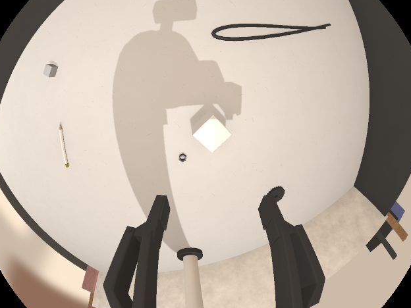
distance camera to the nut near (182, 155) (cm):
25.4
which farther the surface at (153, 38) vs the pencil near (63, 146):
pencil near (63, 146)
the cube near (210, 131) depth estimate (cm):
20.4
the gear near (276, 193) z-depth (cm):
33.3
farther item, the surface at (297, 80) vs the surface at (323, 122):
surface at (323, 122)
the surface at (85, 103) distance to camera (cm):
18.9
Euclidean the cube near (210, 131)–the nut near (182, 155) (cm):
7.6
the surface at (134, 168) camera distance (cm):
25.9
